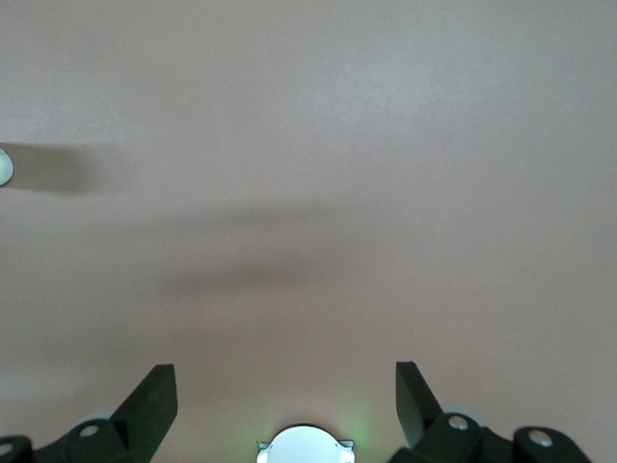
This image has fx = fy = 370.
So how far away from us is the spot at (x=126, y=59) in this picture? Tell me briefly. Somewhere near 57.3 cm.
Report the depth value at the spot at (x=177, y=115). Tell me briefly. Approximately 58.9 cm.
Pick the farther one: the spot at (x=360, y=34) or the spot at (x=511, y=308). Tell me briefly. The more distant is the spot at (x=511, y=308).
